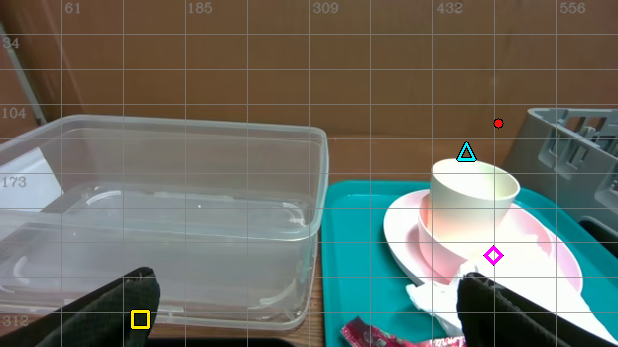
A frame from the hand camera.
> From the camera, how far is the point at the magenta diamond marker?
25.6 centimeters
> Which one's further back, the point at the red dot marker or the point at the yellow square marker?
the point at the red dot marker
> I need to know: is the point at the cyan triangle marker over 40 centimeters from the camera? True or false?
true
